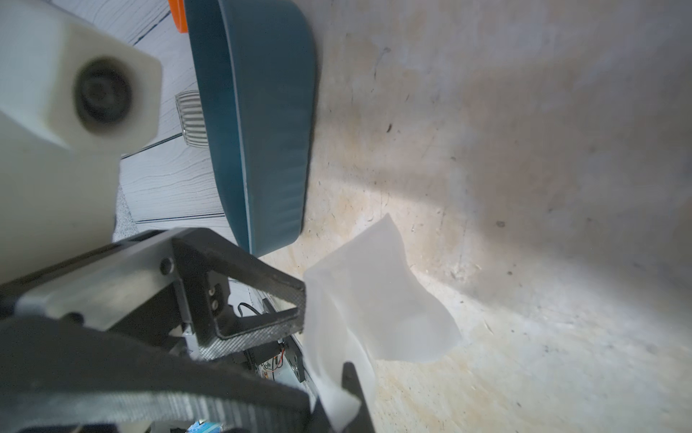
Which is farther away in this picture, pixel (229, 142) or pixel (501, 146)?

Of pixel (229, 142) and pixel (501, 146), the one sitting further away is pixel (229, 142).

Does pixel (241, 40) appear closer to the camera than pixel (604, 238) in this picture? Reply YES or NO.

NO

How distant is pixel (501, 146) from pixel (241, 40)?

The 3D distance between pixel (241, 40) and pixel (501, 146) comes to 14.6 cm.

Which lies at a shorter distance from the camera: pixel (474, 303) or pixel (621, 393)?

Weighing pixel (474, 303) against pixel (621, 393) for camera distance, the nearer is pixel (621, 393).

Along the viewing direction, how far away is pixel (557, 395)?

The distance between the lens and pixel (557, 395) is 10.2 cm.

